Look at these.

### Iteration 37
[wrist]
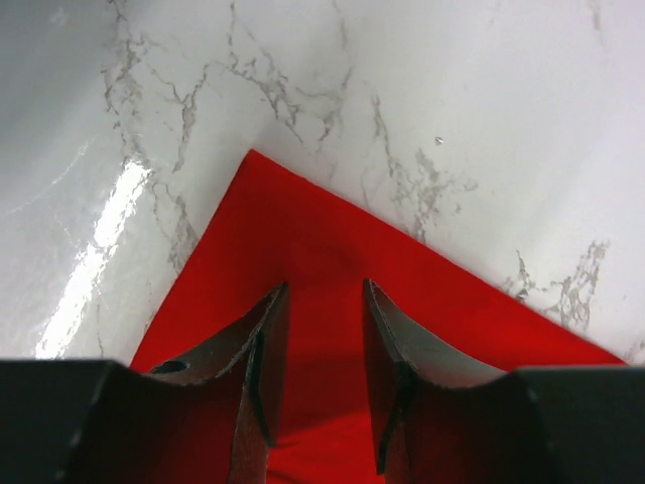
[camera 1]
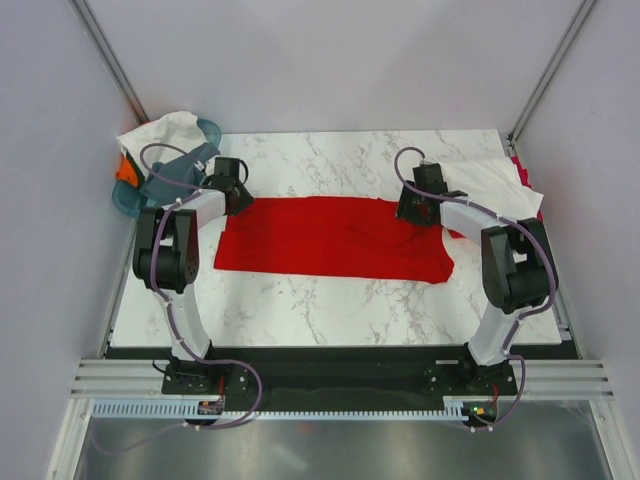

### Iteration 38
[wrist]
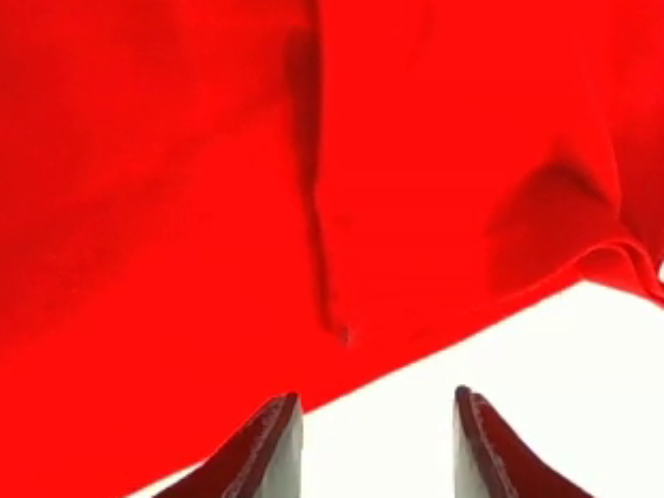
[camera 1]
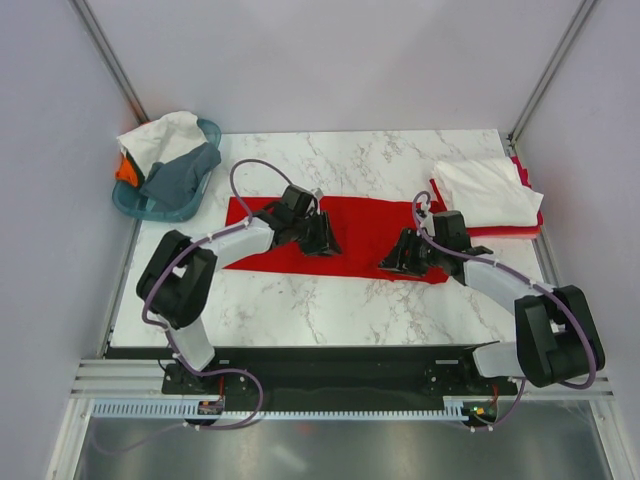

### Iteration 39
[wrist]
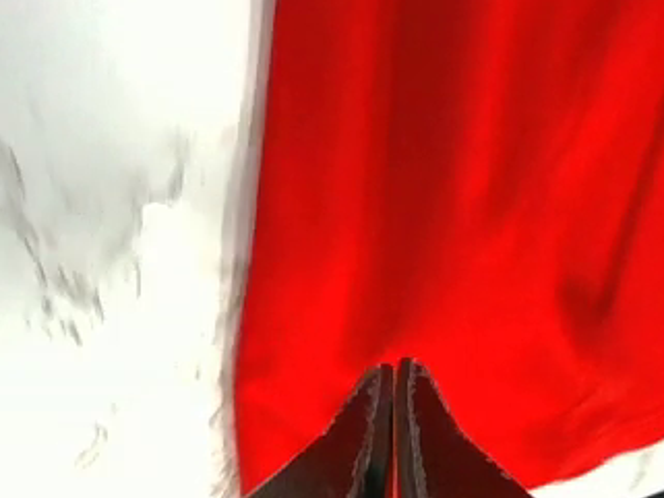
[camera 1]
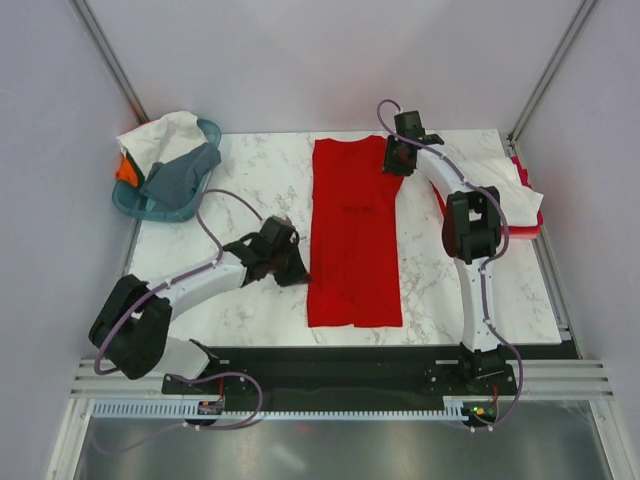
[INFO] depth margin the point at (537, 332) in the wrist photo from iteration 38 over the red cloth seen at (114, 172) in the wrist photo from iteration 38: 10.3 cm
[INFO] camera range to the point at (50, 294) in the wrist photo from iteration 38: 16.4 cm
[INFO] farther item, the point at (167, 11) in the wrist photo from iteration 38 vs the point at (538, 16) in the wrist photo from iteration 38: the point at (538, 16) in the wrist photo from iteration 38
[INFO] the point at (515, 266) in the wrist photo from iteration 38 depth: 22.8 cm
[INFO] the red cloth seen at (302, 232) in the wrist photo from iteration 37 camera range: 15.4 cm
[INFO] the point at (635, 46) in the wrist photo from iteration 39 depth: 19.8 cm
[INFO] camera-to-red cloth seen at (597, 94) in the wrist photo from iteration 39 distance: 20.0 cm
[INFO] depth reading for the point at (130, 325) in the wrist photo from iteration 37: 14.5 cm
